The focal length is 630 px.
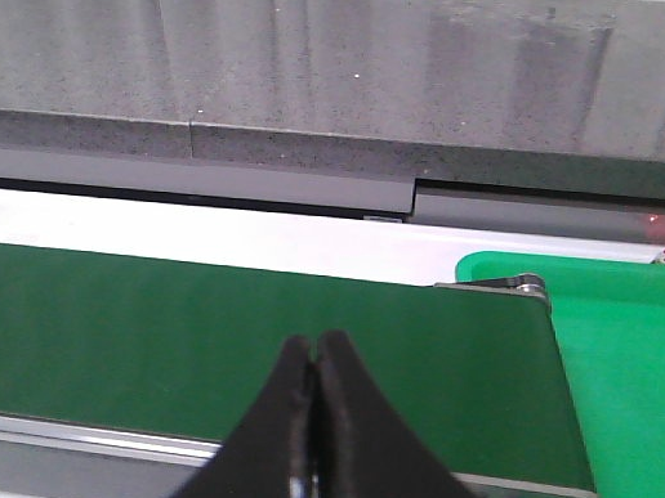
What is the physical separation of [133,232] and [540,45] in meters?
0.59

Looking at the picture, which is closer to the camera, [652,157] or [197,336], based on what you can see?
[197,336]

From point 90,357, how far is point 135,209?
290 mm

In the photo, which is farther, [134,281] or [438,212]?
[438,212]

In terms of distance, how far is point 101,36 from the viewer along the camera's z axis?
31.75 inches

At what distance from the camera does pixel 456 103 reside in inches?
26.40

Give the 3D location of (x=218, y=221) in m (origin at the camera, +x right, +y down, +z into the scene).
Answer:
(-0.115, -0.027, 0.635)

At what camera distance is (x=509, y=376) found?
386 millimetres

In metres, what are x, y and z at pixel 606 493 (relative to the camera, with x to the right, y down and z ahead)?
(0.165, 0.147, 0.401)

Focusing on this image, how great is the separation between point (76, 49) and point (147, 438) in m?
0.58

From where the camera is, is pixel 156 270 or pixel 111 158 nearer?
pixel 156 270

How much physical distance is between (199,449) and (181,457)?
0.039 feet

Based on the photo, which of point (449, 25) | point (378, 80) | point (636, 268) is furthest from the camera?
point (449, 25)

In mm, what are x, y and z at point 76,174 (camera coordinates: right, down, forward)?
(-263, -77, 645)

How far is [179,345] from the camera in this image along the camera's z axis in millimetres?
395

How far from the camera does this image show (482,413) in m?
0.36

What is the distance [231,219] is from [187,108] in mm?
120

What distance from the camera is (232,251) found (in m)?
0.59

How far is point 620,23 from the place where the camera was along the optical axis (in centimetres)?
95.6

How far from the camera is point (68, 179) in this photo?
0.65 m

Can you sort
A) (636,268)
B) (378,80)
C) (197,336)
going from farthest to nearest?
(378,80) > (636,268) > (197,336)

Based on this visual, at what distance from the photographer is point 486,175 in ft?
1.98

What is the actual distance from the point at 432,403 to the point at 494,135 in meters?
0.32
